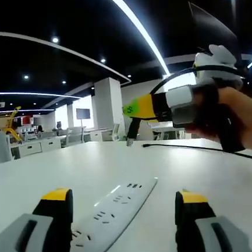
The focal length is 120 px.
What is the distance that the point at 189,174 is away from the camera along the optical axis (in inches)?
8.20

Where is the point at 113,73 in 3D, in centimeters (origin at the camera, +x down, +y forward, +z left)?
(-193.6, 423.1, 43.6)

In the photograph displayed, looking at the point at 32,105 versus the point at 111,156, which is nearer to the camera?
the point at 111,156

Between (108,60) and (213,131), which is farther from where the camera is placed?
(108,60)

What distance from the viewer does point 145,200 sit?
0.152 metres

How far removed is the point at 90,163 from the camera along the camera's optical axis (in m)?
0.359

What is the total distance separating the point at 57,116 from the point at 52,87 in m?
1.918

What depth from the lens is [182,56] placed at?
3099mm

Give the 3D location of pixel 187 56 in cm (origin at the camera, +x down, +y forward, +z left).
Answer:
(-219.2, 302.8, -190.7)

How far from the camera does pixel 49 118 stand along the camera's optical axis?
567.7cm

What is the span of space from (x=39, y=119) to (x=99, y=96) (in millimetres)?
2831

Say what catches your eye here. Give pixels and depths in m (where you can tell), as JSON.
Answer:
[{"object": "white power strip", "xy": [112, 210], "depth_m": 0.132}, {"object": "broad white desk", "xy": [13, 181]}, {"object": "dark wall-mounted display", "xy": [79, 113], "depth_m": 3.751}]

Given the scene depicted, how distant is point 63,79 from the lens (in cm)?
395.2

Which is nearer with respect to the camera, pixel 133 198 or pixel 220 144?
pixel 133 198

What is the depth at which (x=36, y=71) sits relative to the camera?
280.8cm

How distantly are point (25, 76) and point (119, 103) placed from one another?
355.1 cm

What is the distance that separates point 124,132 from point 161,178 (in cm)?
427.8

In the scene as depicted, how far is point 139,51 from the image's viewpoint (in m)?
3.022
